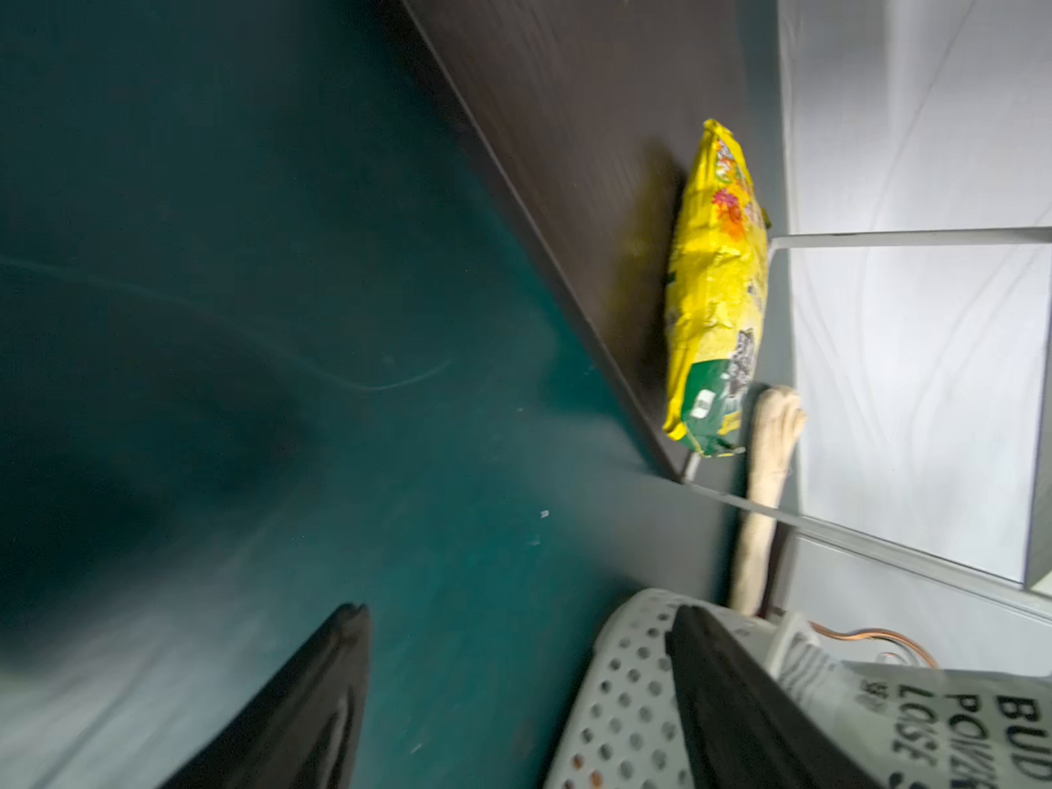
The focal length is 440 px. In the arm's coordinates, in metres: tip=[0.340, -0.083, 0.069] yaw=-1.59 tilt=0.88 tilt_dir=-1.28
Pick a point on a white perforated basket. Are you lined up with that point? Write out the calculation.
White perforated basket: pixel (619, 746)
Where the gripper would land, going straight down: (378, 534)
Error right in the picture ≈ 0.094 m
Error up in the picture ≈ -0.131 m
Picture right, in the arm's axes = (cos(yaw), sin(yaw)) = (cos(-1.59), sin(-1.59)) = (-0.019, -1.000)
Picture up, in the arm's axes = (-sin(yaw), cos(yaw)) = (1.000, -0.019)
Move = error right · picture right + error up · picture up = 0.094 · (-0.019, -1.000) + (-0.131) · (1.000, -0.019) = (-0.133, -0.092) m
Target = tip + move = (0.340, -0.083) + (-0.133, -0.092) = (0.207, -0.175) m
Length of the move = √((-0.133)² + (-0.092)²) = 0.162 m
Lined up (within 0.02 m)? 0.162 ≥ 0.02, so no
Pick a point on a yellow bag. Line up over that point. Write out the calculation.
Yellow bag: pixel (715, 286)
Where the gripper would land, going straight down: (378, 534)
Error right in the picture ≈ 0.158 m
Error up in the picture ≈ 0.065 m
Picture right, in the arm's axes = (cos(yaw), sin(yaw)) = (cos(-1.59), sin(-1.59)) = (-0.019, -1.000)
Picture up, in the arm's axes = (-sin(yaw), cos(yaw)) = (1.000, -0.019)
Move = error right · picture right + error up · picture up = 0.158 · (-0.019, -1.000) + 0.065 · (1.000, -0.019) = (0.062, -0.159) m
Target = tip + move = (0.340, -0.083) + (0.062, -0.159) = (0.402, -0.242) m
Length of the move = √(0.062² + (-0.159)²) = 0.171 m
Lined up before the move (within 0.02 m)? 0.171 ≥ 0.02, so no
